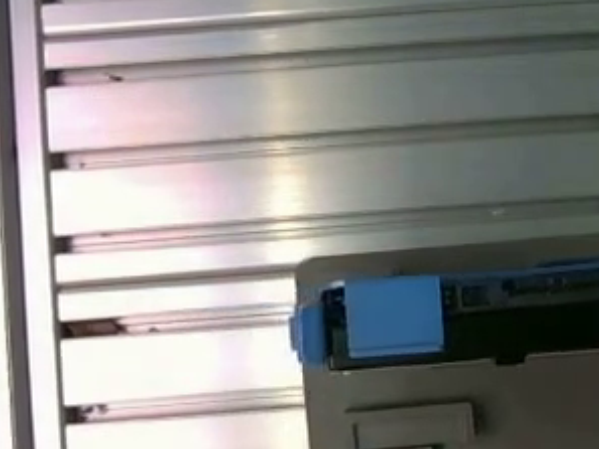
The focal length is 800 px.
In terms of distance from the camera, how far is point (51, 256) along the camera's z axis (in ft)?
1.31

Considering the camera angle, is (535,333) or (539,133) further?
(539,133)

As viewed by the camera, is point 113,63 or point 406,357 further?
point 113,63

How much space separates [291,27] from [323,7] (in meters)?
0.02

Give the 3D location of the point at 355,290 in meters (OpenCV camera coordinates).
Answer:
(0.016, 0.018, 0.217)

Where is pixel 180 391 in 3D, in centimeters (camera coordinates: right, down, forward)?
(-5.5, 7.9, 38.6)

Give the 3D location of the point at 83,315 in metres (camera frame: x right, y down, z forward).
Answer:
(-0.100, 0.043, 0.395)

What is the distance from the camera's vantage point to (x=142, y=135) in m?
0.40

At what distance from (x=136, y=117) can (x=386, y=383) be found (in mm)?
173

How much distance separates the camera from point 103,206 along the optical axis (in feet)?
1.30

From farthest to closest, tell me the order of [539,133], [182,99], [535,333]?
[182,99] → [539,133] → [535,333]

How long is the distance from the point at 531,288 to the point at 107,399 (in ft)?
0.79

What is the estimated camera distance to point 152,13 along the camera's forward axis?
0.40 meters

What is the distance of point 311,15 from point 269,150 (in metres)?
0.07

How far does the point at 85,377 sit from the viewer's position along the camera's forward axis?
1.286ft

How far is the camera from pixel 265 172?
38.9 centimetres

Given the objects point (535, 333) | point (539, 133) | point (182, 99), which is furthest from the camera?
point (182, 99)

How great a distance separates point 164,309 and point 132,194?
57 millimetres

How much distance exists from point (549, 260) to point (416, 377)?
83 mm

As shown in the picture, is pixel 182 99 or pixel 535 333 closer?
pixel 535 333

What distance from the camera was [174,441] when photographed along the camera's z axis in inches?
15.13

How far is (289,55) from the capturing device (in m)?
0.39

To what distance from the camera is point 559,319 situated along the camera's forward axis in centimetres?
21.4
